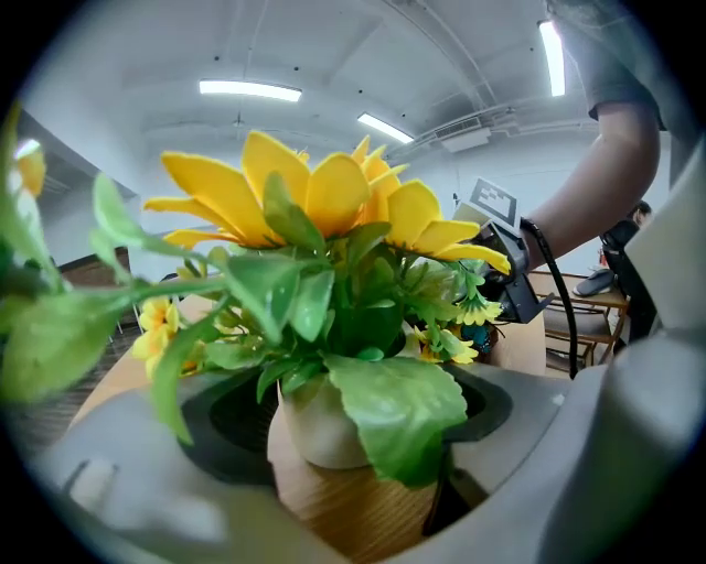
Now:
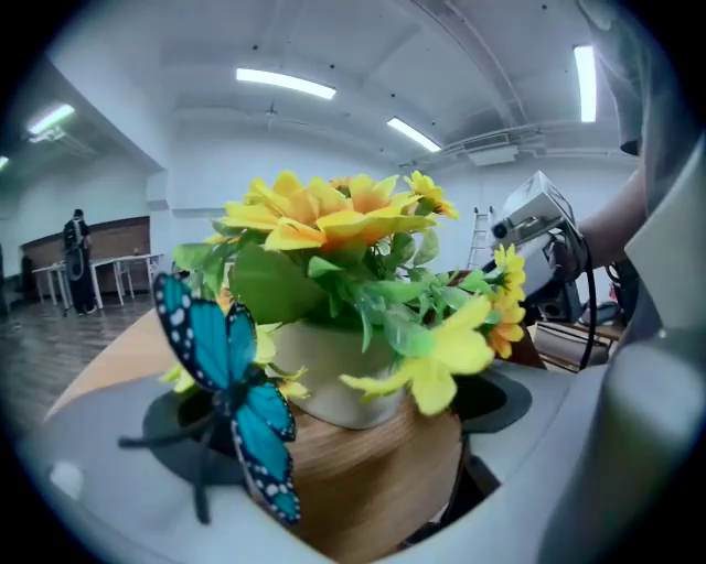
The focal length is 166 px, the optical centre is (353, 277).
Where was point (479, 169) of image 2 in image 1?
[453, 155]
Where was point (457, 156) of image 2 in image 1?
[430, 145]
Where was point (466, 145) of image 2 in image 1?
[438, 133]
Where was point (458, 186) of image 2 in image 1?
[434, 175]
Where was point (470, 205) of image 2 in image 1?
[448, 192]
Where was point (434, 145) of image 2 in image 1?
[406, 137]
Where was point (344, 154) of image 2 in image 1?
[317, 156]
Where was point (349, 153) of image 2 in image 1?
[321, 155]
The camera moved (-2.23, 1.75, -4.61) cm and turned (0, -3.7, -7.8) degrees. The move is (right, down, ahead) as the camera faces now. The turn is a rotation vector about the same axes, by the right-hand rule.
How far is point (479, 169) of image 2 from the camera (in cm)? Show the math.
Same point in image 1: (453, 155)
Lens distortion: too large to triangulate
Estimated depth ≈ 283.3 cm
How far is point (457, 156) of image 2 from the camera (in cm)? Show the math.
Same point in image 1: (430, 145)
Lens distortion: too large to triangulate
Estimated depth ≈ 317.4 cm
